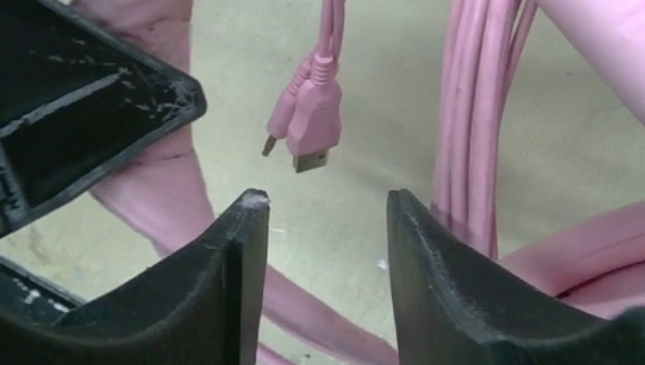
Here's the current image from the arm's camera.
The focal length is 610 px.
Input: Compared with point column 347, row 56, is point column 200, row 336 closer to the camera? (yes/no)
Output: Yes
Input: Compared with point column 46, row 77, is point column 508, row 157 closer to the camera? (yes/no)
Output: No
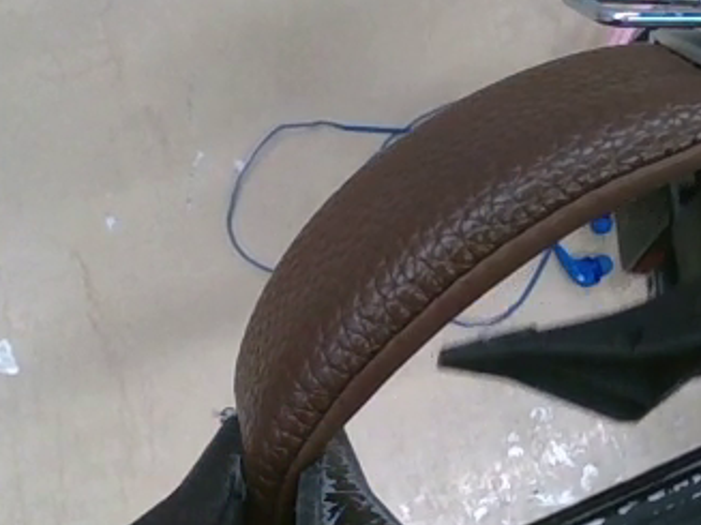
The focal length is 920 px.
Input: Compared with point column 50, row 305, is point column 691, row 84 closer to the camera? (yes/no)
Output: Yes
